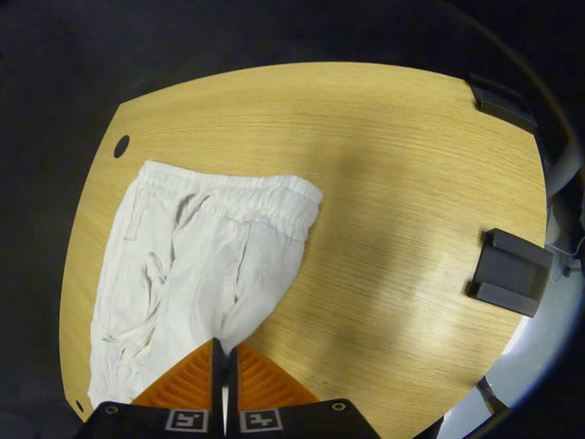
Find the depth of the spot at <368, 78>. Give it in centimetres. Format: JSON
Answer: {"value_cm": 23.4}
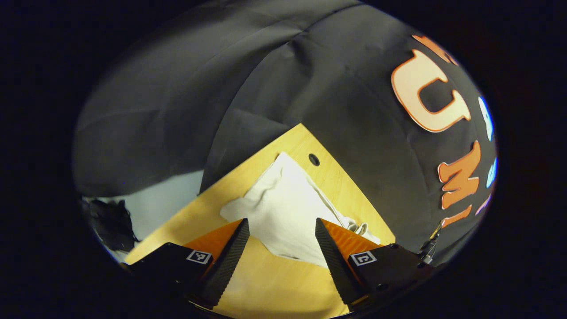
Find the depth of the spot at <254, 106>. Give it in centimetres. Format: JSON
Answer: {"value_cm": 50.5}
